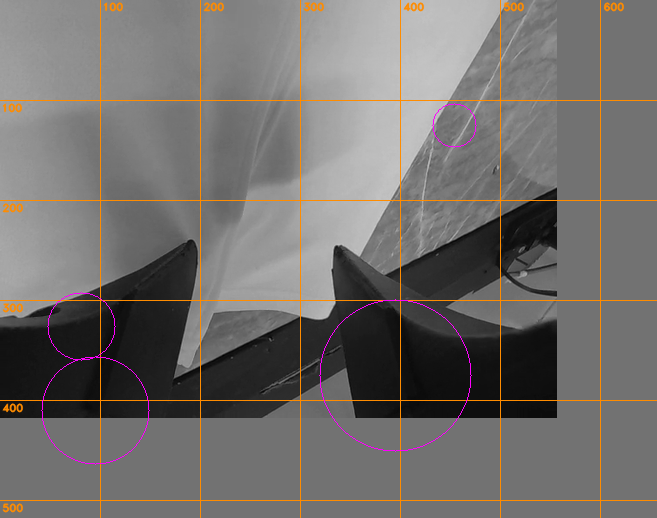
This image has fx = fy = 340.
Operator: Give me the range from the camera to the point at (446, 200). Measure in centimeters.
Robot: Around 28.6cm.
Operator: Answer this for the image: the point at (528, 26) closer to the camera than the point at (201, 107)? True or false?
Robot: false
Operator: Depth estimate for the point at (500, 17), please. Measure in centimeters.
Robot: Approximately 20.0cm.
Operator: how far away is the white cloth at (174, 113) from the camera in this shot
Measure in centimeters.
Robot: The depth is 14.0cm.
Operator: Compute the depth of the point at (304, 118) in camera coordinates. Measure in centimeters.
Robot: Roughly 17.2cm from the viewpoint.
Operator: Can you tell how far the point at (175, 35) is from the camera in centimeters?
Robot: The camera is 12.5cm from the point at (175, 35).
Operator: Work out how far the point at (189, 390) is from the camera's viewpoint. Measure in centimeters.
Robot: 25.1cm or so.
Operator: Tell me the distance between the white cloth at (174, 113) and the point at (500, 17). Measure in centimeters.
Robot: About 20.0cm apart.
